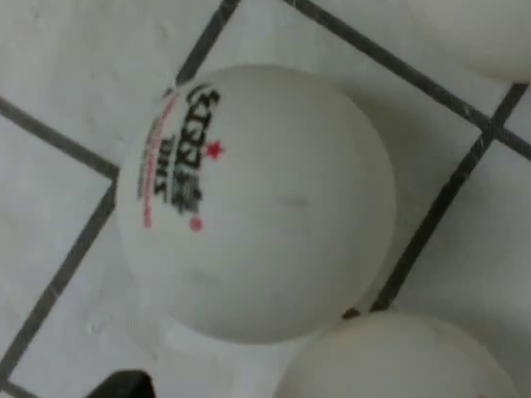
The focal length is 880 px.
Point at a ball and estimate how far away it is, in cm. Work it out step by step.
Pixel: (254, 196)
Edges: (116, 204), (395, 204)
Apparent size = 395 - 116 = 279 px
Physical size ~ 3.8 cm
Distance from the camera = focal length * physical size / apparent size = 880 * 3.8 / 279 = 12.0 cm
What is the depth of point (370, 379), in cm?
12.1
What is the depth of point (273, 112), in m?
0.114
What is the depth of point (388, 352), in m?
0.123
